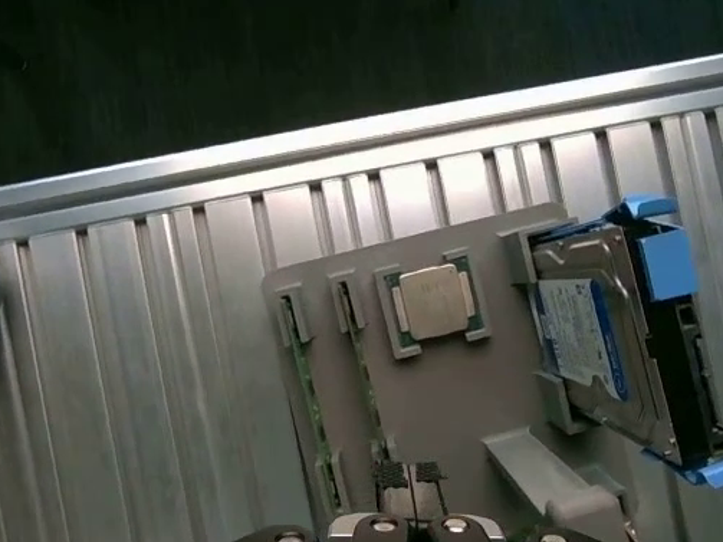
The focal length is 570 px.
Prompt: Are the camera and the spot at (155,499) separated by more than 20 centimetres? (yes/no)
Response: Yes.

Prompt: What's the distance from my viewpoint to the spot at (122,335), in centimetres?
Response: That's 38.0 centimetres.

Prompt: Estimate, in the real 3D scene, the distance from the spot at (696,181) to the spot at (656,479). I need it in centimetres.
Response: Looks like 20.8 centimetres.

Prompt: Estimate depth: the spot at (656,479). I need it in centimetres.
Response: 37.8 centimetres, roughly.

